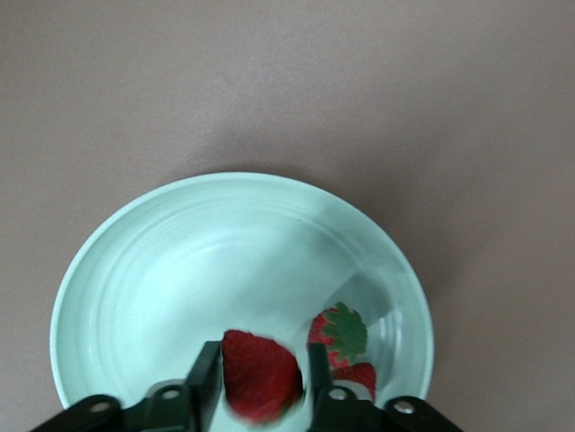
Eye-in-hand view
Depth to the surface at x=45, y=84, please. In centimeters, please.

~19.5 centimeters.

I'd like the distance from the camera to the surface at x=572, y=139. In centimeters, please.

~20.0 centimeters.

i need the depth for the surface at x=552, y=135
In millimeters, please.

~200 millimeters.

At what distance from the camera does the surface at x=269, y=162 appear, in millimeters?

~202 millimeters.

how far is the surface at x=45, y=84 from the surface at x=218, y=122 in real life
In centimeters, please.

~9.2 centimeters.

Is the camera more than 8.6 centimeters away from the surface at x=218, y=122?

Yes.

